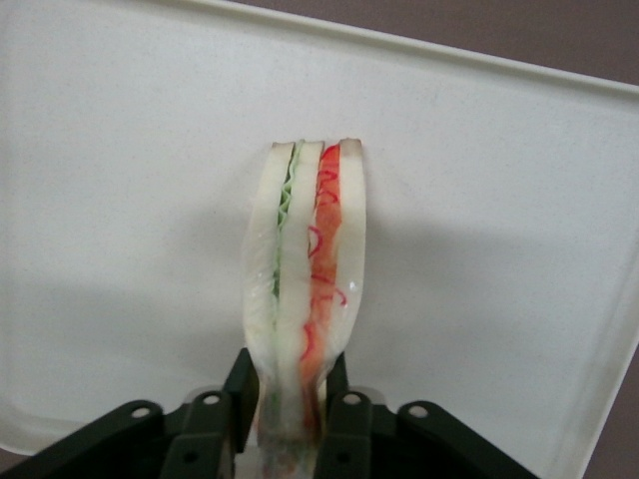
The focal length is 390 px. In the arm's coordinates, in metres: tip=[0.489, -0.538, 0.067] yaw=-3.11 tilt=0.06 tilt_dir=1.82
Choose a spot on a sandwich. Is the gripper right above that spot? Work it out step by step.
Sandwich: at (305, 278)
Spot straight below the gripper: (293, 368)
Offset right in the image ≈ 0.005 m
Offset up in the image ≈ 0.043 m
Image right, in the arm's axes = (cos(yaw), sin(yaw)) = (cos(-3.11), sin(-3.11)) = (-1.000, -0.032)
Image up, in the arm's axes = (-sin(yaw), cos(yaw)) = (0.032, -1.000)
Move = offset right × image right + offset up × image up = 0.005 × (-1.000, -0.032) + 0.043 × (0.032, -1.000) = (-0.004, -0.043) m
New position = tip + move = (0.489, -0.538) + (-0.004, -0.043) = (0.485, -0.581) m
Distance to move = √((-0.004)² + (-0.043)²) = 0.043 m
Lined up (within 0.02 m)? 0.043 ≥ 0.02, so no
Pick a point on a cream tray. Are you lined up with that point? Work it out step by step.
Cream tray: at (120, 200)
Spot straight below the gripper: (293, 368)
Offset right in the image ≈ -0.095 m
Offset up in the image ≈ 0.066 m
Image right, in the arm's axes = (cos(yaw), sin(yaw)) = (cos(-3.11), sin(-3.11)) = (-1.000, -0.032)
Image up, in the arm's axes = (-sin(yaw), cos(yaw)) = (0.032, -1.000)
Move = offset right × image right + offset up × image up = -0.095 × (-1.000, -0.032) + 0.066 × (0.032, -1.000) = (0.097, -0.063) m
New position = tip + move = (0.489, -0.538) + (0.097, -0.063) = (0.586, -0.601) m
Distance to move = √(0.097² + (-0.063)²) = 0.116 m
Lined up (within 0.02 m)? 0.116 ≥ 0.02, so no
